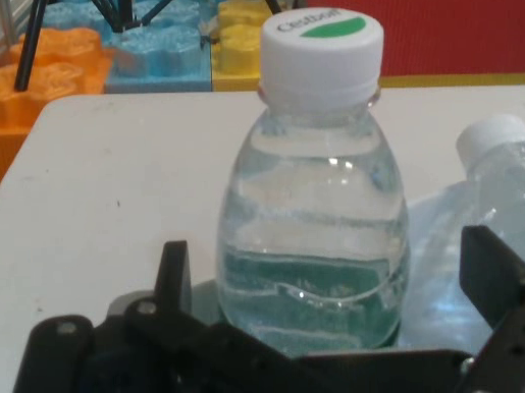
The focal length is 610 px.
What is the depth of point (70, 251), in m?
0.373
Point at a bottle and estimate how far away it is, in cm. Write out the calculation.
Pixel: (313, 249)
Endpoints: (229, 182), (401, 182)
Size in the image = 401 - 229 = 172 px
Physical size ≈ 5.0 cm
Distance = focal length · physical size / size in the image = 610 · 5.0 / 172 = 17.7 cm
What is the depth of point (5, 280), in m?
0.351
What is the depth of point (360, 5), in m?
0.805
